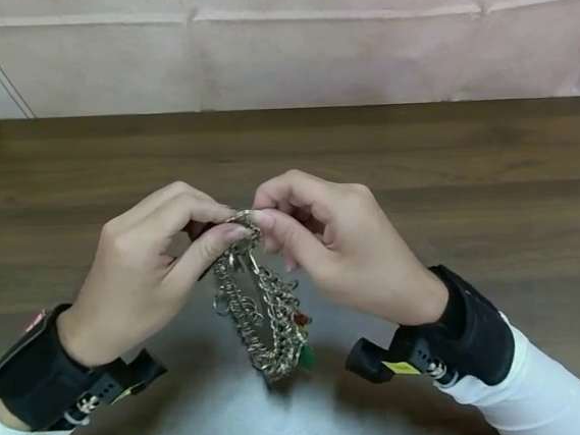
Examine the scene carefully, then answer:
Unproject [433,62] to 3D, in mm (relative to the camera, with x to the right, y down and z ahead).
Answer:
(186, -223, 606)

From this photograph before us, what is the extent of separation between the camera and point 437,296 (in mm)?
300

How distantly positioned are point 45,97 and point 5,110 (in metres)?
0.07

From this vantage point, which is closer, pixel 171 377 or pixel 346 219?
pixel 346 219

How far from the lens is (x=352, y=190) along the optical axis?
0.29 m

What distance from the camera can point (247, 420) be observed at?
1.455 ft

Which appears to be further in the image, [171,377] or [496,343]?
[171,377]

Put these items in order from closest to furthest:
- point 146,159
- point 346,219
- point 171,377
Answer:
point 346,219, point 171,377, point 146,159

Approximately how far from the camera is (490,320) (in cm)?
29.9

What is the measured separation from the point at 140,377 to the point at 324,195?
202 millimetres

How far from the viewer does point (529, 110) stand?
0.69m

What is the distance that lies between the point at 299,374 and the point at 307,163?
0.954 feet

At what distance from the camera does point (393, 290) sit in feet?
0.95

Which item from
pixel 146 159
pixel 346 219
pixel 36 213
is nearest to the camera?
pixel 346 219

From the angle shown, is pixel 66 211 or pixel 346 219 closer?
pixel 346 219

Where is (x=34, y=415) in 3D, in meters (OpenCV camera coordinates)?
(-0.153, 0.130, 0.306)

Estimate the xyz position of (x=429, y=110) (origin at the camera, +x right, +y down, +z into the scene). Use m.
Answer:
(0.205, -0.174, 0.694)

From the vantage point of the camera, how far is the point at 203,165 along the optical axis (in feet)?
2.07

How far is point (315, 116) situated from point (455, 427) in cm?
45.6

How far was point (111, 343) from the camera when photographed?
30.2cm

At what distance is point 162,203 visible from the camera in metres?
0.29

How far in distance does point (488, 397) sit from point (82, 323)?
261 millimetres

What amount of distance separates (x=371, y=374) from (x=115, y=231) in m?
0.20
